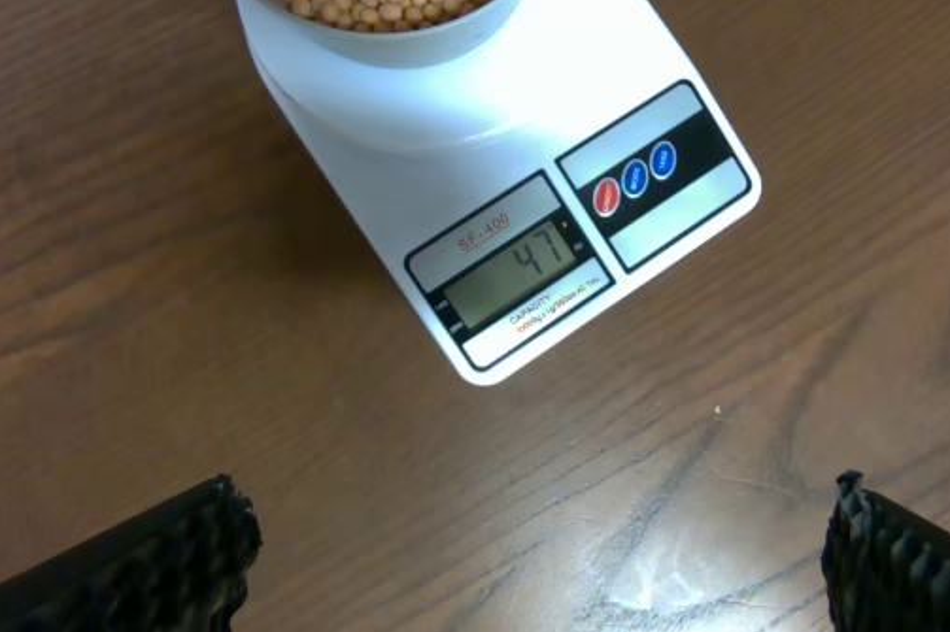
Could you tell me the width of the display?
2.0 cm
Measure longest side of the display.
5.1 cm
